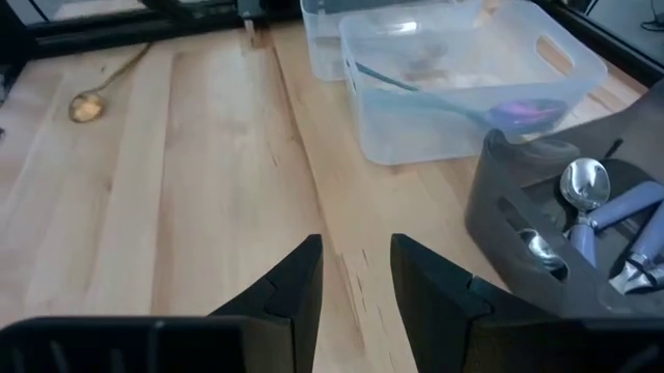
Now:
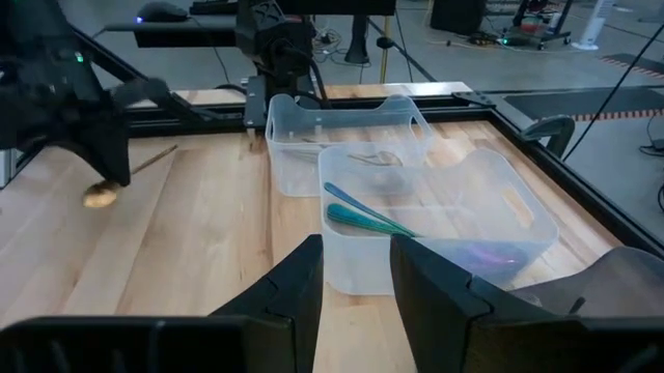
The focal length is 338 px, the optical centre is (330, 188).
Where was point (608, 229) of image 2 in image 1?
[635, 78]
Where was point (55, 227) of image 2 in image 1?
[69, 140]
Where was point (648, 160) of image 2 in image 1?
[652, 36]
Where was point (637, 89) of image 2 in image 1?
out of view
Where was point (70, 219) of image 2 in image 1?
[81, 131]
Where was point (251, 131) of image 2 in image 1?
[249, 23]
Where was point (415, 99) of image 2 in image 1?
out of view
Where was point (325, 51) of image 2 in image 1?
out of view
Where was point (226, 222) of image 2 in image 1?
[246, 115]
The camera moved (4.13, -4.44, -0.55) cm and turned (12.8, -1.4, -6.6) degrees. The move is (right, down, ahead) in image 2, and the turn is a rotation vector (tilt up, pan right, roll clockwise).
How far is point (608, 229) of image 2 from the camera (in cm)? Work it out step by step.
Match in image 1: (635, 78)
Lens distortion: small
Corrected for the turn = (635, 78) rotated by (-12.8, 1.4, 6.6) degrees = (645, 191)
Disparity in y = 191 - 229 = -38 px
Pixels from centre = 191 - 188 = 3 px
Depth = (focal length * move down - pixels from centre * move ahead) / disparity = (338 * (-4.44) - 3 * (-0.55)) / (-38) = (-1500.72 - (-1.65)) / (-38) = -1499.07 / (-38) = 39.4 cm
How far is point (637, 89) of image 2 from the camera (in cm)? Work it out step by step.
Match in image 1: out of view, so can't triangulate
Estimated depth: about 290.2 cm
